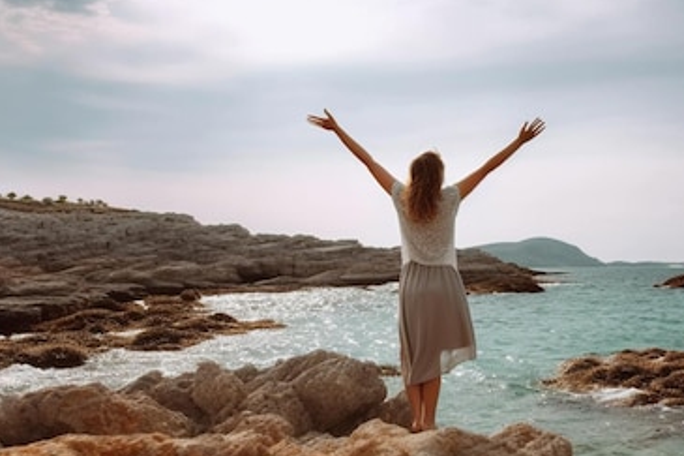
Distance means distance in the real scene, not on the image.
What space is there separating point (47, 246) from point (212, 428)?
58.8 m

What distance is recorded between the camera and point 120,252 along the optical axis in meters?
63.8

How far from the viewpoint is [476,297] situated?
55.1 meters

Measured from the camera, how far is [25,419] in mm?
7144

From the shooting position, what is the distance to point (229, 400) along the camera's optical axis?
842 cm

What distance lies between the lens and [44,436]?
23.1 feet

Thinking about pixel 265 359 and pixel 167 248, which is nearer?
pixel 265 359

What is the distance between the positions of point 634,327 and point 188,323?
19.0 meters

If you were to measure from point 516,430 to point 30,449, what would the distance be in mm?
3755

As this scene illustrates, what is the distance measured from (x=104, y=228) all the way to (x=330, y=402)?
2534 inches

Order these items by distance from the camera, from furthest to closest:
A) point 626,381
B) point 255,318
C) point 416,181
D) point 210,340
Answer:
point 255,318
point 210,340
point 626,381
point 416,181

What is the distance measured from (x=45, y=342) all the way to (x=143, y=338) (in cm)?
273

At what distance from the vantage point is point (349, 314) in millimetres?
36164

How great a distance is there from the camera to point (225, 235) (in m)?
73.5

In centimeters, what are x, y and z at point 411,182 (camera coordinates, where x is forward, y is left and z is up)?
(679, -68, 43)

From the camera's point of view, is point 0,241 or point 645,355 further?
point 0,241

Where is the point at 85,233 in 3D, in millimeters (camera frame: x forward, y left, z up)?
(66445, 22694, -611)

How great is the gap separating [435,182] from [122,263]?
51.8m

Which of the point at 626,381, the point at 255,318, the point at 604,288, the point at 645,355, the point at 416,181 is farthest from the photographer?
the point at 604,288

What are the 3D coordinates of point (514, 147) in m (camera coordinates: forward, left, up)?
(6.86, -1.71, 0.80)

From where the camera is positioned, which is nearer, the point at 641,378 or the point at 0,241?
the point at 641,378

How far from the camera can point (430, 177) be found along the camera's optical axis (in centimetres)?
670

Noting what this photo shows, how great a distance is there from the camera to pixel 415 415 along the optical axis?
23.5 ft
